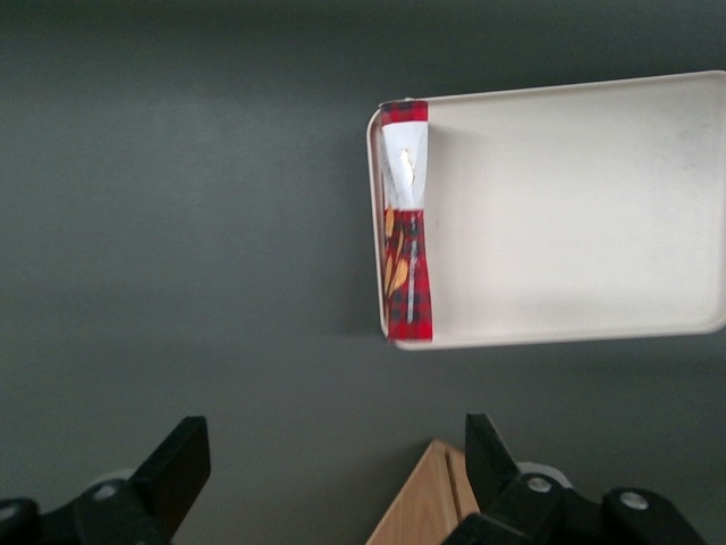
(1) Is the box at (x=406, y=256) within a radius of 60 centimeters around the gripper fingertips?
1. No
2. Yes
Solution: 2
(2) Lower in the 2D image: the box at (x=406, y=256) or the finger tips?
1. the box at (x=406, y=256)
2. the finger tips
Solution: 2
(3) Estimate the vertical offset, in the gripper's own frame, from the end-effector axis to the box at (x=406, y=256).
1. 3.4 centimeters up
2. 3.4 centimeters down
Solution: 1
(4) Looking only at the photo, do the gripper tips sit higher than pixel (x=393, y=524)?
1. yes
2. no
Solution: 1
